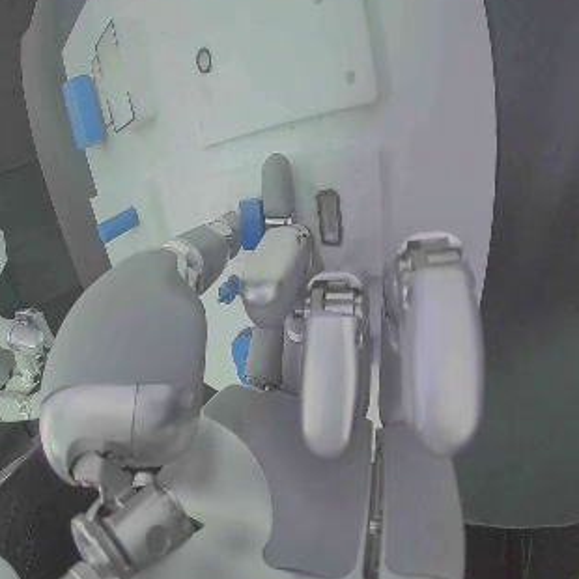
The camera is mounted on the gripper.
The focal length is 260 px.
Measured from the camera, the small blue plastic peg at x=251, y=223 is 5.0 in away.
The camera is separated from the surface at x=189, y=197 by 6.7 in.
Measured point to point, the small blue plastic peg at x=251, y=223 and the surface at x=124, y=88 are 5.2 in apart.
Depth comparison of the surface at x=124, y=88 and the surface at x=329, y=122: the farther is the surface at x=124, y=88.
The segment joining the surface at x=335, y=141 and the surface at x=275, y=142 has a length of 1.3 in.
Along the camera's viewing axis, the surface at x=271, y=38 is 3.7 in out.
